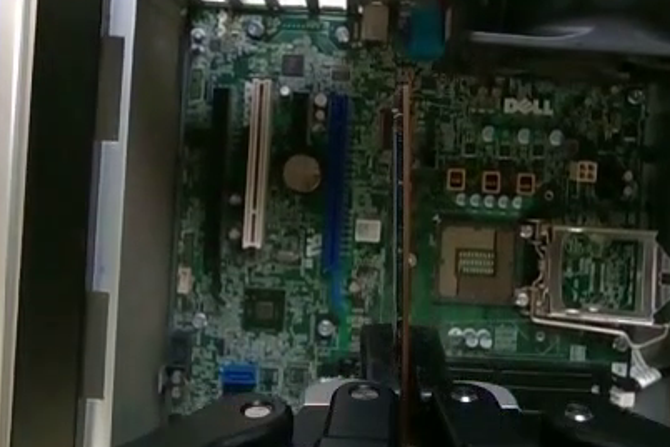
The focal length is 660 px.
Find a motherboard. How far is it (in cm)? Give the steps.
Position in the image: (290, 256)
Edges: (178, 207), (647, 216)
Size in pixels = sqrt((647 - 178)**2 + (216 - 207)**2) = 469 px
Physical size ~ 24.7 cm
Depth = focal length * physical size / size in pixels = 660 * 24.7 / 469 = 34.8 cm
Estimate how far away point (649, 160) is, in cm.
35.0
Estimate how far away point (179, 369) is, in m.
0.337
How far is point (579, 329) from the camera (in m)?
0.348
